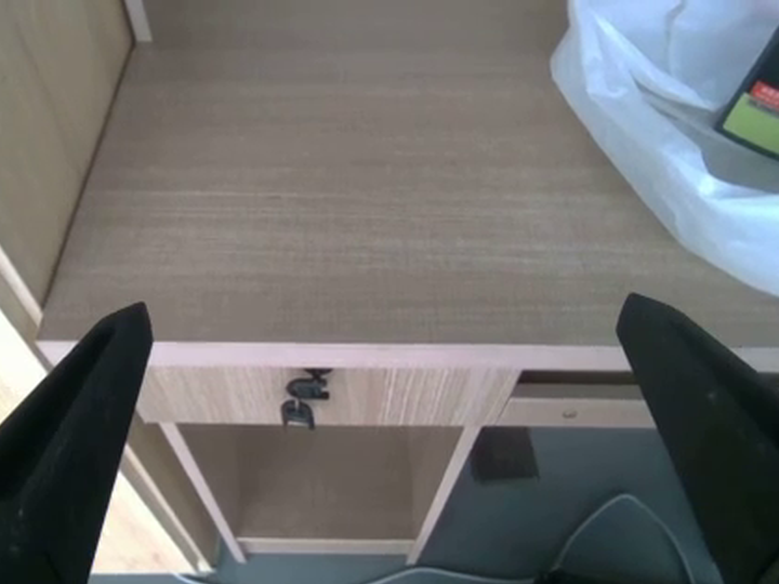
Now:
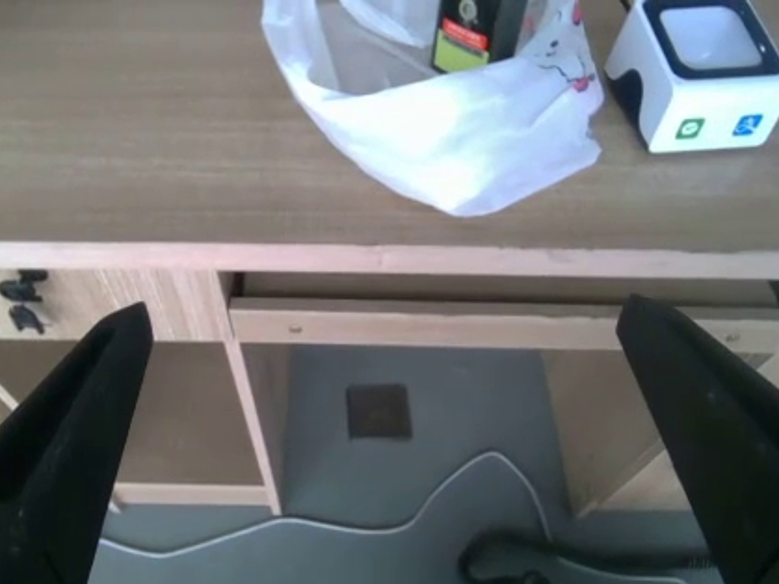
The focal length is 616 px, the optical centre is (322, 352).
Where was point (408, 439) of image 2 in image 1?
[534, 479]
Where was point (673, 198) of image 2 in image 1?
out of view
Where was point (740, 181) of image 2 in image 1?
out of view
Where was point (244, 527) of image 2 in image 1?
[377, 578]
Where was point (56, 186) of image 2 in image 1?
[358, 274]
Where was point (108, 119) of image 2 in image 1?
[385, 191]
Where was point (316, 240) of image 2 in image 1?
hidden
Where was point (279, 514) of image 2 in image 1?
[413, 564]
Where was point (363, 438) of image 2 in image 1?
[491, 481]
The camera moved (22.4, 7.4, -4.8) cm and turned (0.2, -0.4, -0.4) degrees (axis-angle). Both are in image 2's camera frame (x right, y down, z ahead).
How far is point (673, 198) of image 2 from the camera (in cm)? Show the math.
In image 1: out of view, so can't triangulate
Depth: about 45.1 cm
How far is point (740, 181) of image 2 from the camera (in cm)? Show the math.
In image 1: out of view, so can't triangulate
Depth: about 46.2 cm
